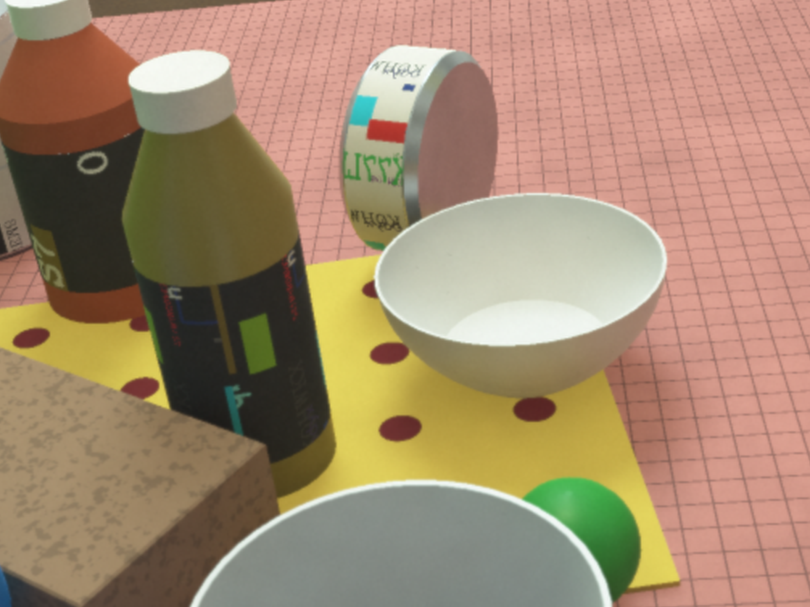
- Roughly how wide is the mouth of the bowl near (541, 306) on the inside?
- 10.1 cm.
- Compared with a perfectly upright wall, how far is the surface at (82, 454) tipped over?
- 90°.
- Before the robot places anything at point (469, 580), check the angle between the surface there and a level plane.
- 88°.
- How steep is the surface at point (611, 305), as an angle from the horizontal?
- 47°.
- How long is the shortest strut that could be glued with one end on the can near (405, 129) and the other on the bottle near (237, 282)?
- 8.1 cm.
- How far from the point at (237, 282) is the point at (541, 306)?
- 15.4 cm.
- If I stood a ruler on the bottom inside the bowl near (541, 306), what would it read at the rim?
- 3.5 cm.
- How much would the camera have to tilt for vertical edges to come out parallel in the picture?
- 32°.
